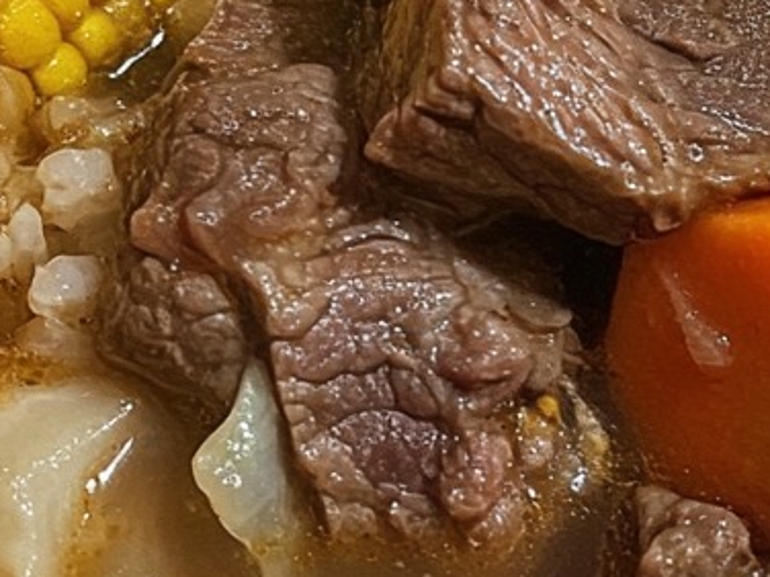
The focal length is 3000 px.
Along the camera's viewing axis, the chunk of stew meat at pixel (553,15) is 24 cm out.
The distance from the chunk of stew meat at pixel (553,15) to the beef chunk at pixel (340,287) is 3 cm.
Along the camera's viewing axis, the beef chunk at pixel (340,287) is 24 cm out.
